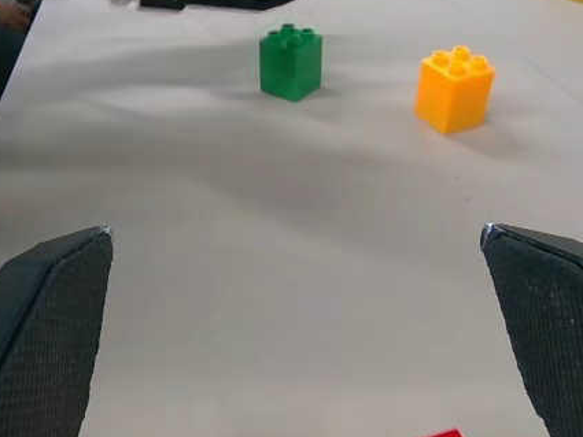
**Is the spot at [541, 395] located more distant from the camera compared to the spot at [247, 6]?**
no

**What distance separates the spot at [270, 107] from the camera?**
approx. 37.2cm

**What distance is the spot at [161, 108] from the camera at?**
approx. 36.9cm

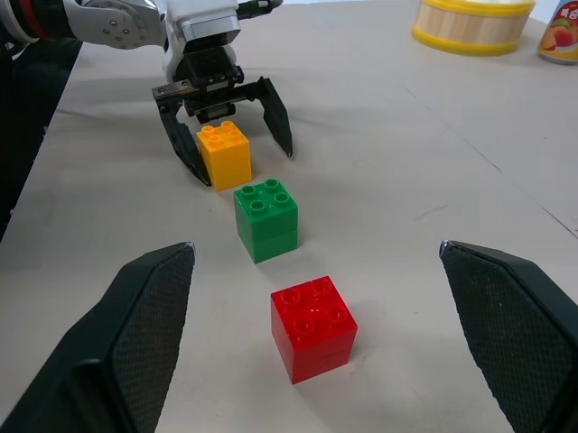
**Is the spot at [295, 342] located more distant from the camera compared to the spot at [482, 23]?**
no

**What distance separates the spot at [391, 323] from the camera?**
approx. 20.7cm

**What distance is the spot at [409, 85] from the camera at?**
approx. 45.4cm

